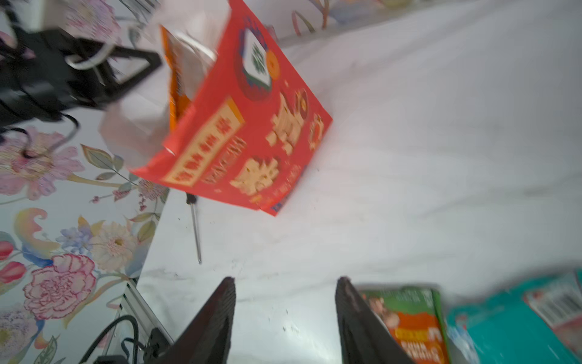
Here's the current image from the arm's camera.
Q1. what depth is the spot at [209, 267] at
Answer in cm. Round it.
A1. 46

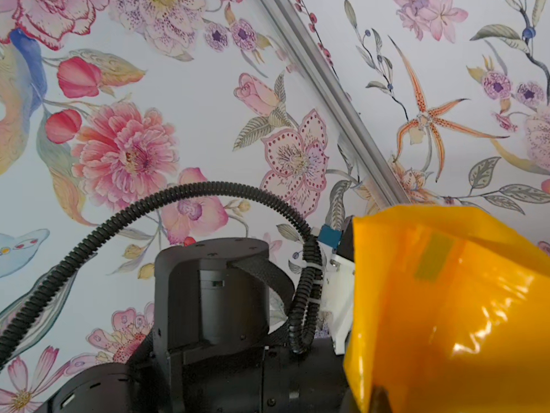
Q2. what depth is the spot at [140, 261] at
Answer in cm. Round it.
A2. 57

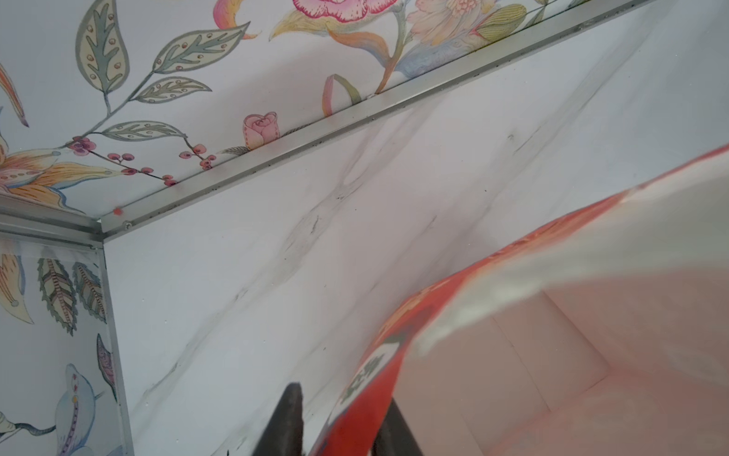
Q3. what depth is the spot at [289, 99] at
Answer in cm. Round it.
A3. 35

